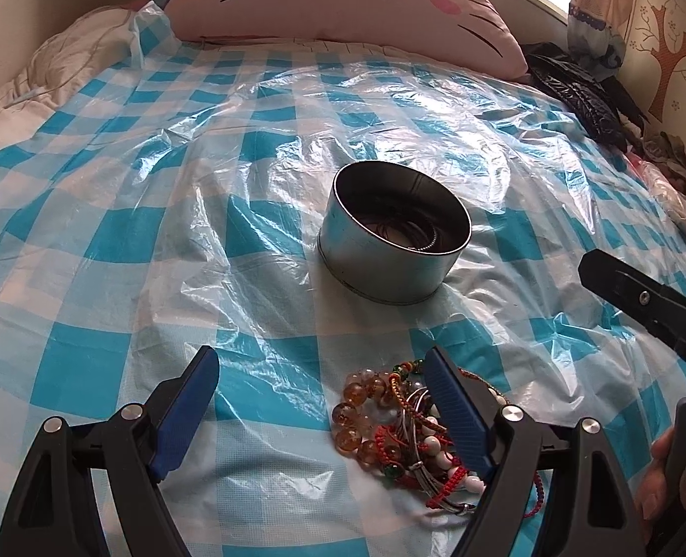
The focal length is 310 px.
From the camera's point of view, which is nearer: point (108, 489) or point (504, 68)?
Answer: point (108, 489)
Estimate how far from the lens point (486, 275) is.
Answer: 9.0 in
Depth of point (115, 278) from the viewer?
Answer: 6.3 in
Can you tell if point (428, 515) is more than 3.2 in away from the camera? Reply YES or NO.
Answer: YES
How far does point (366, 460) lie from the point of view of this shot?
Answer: 4.8 in
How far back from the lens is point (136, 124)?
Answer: 11.5 in
